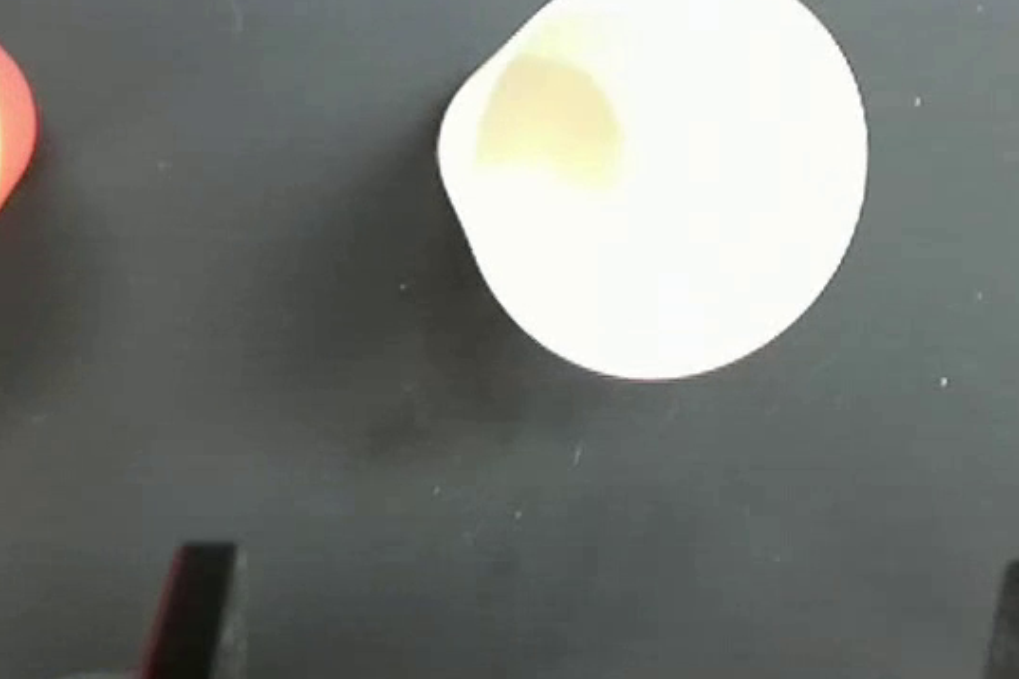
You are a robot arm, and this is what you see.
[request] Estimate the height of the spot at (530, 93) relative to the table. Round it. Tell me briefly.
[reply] Its height is 0.00 metres.
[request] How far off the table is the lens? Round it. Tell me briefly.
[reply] The camera is at 0.45 metres.
